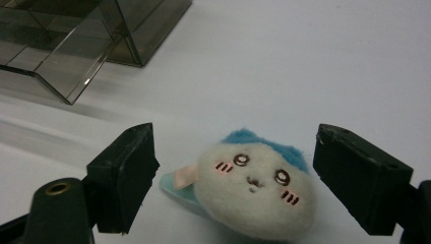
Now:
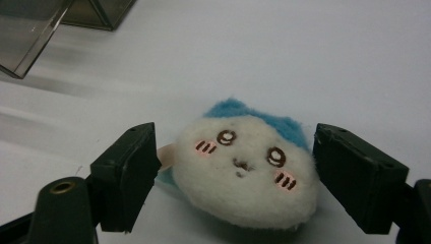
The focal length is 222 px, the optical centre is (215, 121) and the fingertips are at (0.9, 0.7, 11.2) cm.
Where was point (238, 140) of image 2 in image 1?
[251, 162]
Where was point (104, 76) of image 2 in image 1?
[133, 105]
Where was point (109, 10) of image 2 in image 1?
[141, 50]
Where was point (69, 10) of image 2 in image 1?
[112, 51]
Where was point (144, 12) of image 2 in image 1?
[169, 53]
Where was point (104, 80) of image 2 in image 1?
[132, 109]
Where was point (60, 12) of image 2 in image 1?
[105, 53]
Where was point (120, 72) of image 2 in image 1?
[147, 103]
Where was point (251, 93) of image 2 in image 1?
[261, 126]
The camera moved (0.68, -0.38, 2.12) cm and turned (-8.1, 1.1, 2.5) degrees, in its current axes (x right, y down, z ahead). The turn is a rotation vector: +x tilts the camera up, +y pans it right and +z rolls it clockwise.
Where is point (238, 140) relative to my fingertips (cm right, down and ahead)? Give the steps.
Same point in image 1: (251, 162)
Lens distortion: small
Without the rotation = (251, 162) rotated by (8.1, -1.1, -2.5) degrees = (247, 129)
Shift in y = 129 − 140 = -11 px
Pixels from centre = 129 − 121 = 8 px
Depth = (focal length × move down − pixels from centre × move ahead) / shift = (222 × (-0.38) − 8 × 2.12) / (-11) = (-84.36 − 16.96) / (-11) = -101.32 / (-11) = 9.2 cm
Right of the camera = (x − centre x) × depth / focal length = (238 − 215) × 9.2 / 222 = 1.0 cm
Down from the camera = (y − centre y) × depth / focal length = (140 − 121) × 9.2 / 222 = 0.8 cm
From the fingertips = (right, down, depth) − fingertips = (1.0, 0.8, 9.2) − (0.9, 0.7, 11.2) = (0.1, 0.1, -2.0) cm
Would the fingertips close on that exact spot? yes
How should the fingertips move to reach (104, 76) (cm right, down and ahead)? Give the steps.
Same point in image 1: (133, 105)
Lens distortion: small
Without the rotation = (133, 105) rotated by (8.1, -1.1, -2.5) degrees = (125, 77)
Shift in x = 125 − 104 = 21 px
Pixels from centre = 125 − 215 = -90 px
Depth = (focal length × move right − pixels from centre × move ahead) / shift = (222 × 0.68 − (-90) × 2.12) / 21 = (150.96 − (-190.8)) / 21 = 341.76 / 21 = 16.3 cm
Right of the camera = (x − centre x) × depth / focal length = (104 − 215) × 16.3 / 222 = -8.2 cm
Down from the camera = (y − centre y) × depth / focal length = (76 − 121) × 16.3 / 222 = -3.3 cm
From the fingertips = (right, down, depth) − fingertips = (-8.2, -3.3, 16.3) − (0.9, 0.7, 11.2) = (-9.1, -4.0, 5.1) cm
Would the fingertips close on that exact spot? no
